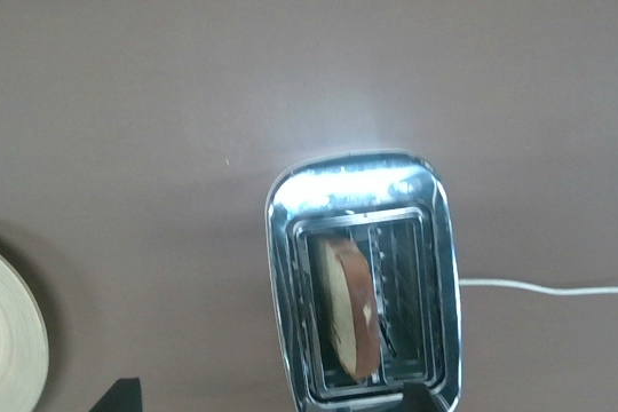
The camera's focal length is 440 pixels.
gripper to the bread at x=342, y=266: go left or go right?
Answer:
right
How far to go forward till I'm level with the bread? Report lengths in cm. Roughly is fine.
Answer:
16
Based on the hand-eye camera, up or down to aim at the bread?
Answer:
up
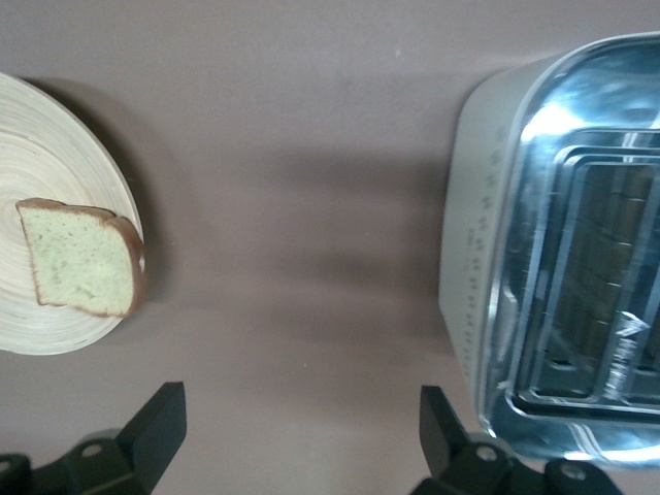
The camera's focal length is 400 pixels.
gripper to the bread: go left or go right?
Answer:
left
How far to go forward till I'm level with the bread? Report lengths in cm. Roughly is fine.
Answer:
24
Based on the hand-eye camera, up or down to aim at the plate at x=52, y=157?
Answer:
up
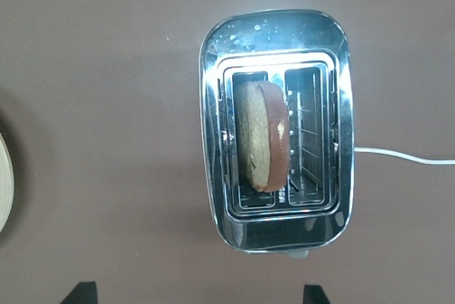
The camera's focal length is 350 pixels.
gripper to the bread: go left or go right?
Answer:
right
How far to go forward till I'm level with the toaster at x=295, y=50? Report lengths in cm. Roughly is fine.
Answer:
19
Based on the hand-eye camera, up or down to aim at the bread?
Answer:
up
